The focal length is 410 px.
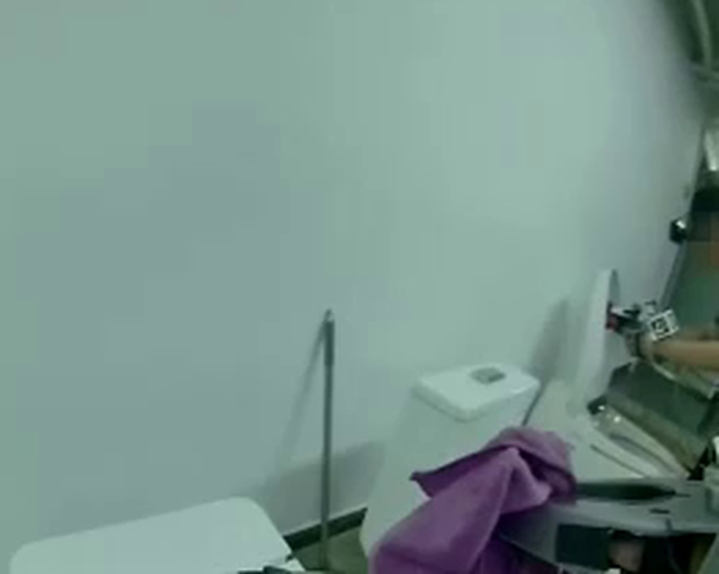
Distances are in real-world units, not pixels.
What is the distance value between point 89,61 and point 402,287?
0.824m

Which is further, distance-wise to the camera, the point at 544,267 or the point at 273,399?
the point at 544,267

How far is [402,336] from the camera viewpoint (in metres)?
1.129

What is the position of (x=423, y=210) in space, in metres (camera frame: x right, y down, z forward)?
(0.159, -0.188, 1.051)

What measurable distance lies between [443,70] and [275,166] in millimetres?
503

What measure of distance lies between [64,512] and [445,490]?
83.1cm

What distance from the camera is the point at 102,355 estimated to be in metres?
0.618

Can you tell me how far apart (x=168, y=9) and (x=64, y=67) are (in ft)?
0.610

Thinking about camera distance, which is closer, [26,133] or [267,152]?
[26,133]

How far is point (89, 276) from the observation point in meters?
0.576

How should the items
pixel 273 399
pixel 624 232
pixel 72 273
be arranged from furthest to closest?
1. pixel 624 232
2. pixel 273 399
3. pixel 72 273

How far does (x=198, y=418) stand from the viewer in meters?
0.785

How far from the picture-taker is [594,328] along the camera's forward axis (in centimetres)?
157.5

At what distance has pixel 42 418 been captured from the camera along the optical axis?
559mm

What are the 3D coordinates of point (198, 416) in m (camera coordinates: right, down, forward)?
(-0.327, 0.265, 0.782)

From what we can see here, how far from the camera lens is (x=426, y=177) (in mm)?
1027

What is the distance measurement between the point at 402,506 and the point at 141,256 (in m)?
0.714

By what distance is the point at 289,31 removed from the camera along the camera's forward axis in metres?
0.704

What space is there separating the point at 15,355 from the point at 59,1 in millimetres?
554

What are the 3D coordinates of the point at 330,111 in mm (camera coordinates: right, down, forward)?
(-46, -343, 806)

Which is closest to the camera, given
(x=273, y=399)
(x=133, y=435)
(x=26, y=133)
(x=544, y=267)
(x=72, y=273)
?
(x=26, y=133)

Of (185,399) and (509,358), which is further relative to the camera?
(509,358)

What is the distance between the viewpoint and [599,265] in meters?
1.963
